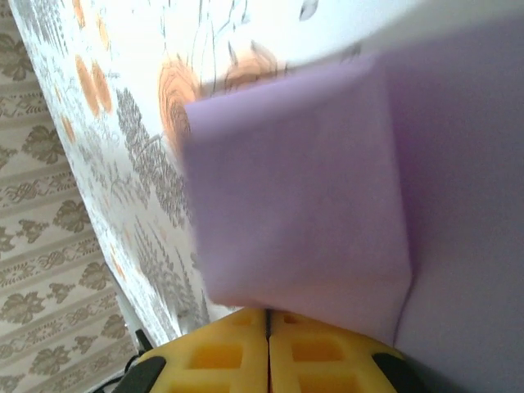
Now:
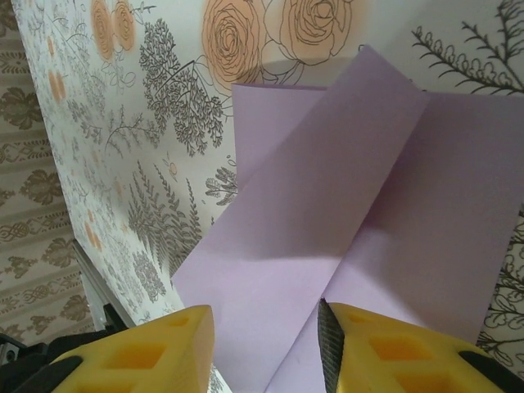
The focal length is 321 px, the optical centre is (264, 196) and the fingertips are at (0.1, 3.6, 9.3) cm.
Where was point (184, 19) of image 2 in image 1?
[144, 93]
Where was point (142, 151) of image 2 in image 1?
[137, 207]
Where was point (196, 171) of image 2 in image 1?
[181, 242]
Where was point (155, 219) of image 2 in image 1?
[159, 273]
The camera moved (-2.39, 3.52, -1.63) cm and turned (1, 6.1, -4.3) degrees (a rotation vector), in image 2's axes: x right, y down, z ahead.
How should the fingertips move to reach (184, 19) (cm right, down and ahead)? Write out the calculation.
Match in image 1: (144, 93)
Lens distortion: small
Without the rotation = (144, 93) rotated by (-1, -6.1, 4.3) degrees = (113, 84)
Parallax in x = 113 - 184 = -71 px
Pixels from centre = 113 - 264 = -151 px
Depth = (focal length * move right - pixels from centre * move ahead) / parallax = (321 * (-2.39) - (-151) * (-1.63)) / (-71) = (-767.19 - 246.13) / (-71) = -1013.32 / (-71) = 14.3 cm
Right of the camera = (x - centre x) * depth / focal length = (184 - 264) * 14.3 / 321 = -3.6 cm
Down from the camera = (y - centre y) * depth / focal length = (19 - 196) * 14.3 / 321 = -7.9 cm
Offset = (right, down, depth) - fingertips = (-3.6, -7.9, 14.3) - (0.1, 3.6, 9.3) = (-3.7, -11.5, 5.0) cm
Between the fingers? no
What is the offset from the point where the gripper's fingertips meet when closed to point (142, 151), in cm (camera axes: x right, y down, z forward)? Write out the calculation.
Match in image 1: (137, 207)
Lens distortion: small
Without the rotation = (137, 207) rotated by (-1, -6.1, 4.3) degrees = (95, 202)
Parallax in y = 202 - 151 = 51 px
Pixels from centre = 202 - 196 = 6 px
Depth = (focal length * move down - pixels from centre * move ahead) / parallax = (321 * 3.52 - 6 * (-1.63)) / 51 = (1129.92 - (-9.78)) / 51 = 1139.7 / 51 = 22.3 cm
Right of the camera = (x - centre x) * depth / focal length = (142 - 264) * 22.3 / 321 = -8.5 cm
Down from the camera = (y - centre y) * depth / focal length = (151 - 196) * 22.3 / 321 = -3.1 cm
Offset = (right, down, depth) - fingertips = (-8.5, -3.1, 22.3) - (0.1, 3.6, 9.3) = (-8.6, -6.7, 13.0) cm
Between the fingers? no
